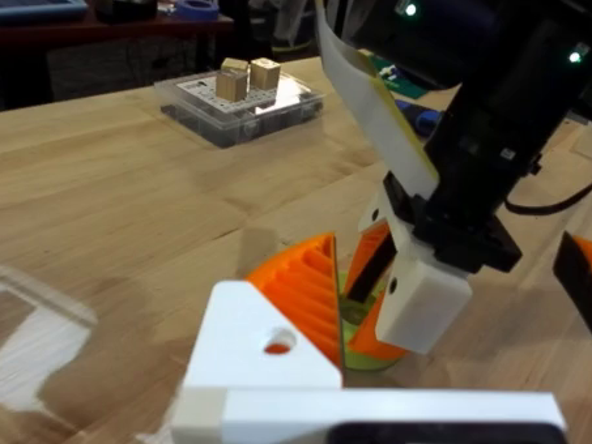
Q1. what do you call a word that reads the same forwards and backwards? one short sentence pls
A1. It's called a palindrome.

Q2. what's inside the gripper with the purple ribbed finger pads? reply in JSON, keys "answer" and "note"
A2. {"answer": "nothing with purple pads is visible", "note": "the ribbed finger pad in view is orange"}

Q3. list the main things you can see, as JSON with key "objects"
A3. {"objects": ["wooden table", "clear plastic case", "small wooden cubes", "orange and white gripper fingers", "black robot arm", "lime-green round object", "black cable", "roll of blue tape"]}

Q4. Determine whether the green disc @ (362, 357) is located at a distance greater than 80 cm from the camera.
A4. No

Q5. How much further from the lens than the point at (150, 136) is the point at (165, 58)?
A5. 214.2 cm

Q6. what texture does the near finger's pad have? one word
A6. ribbed

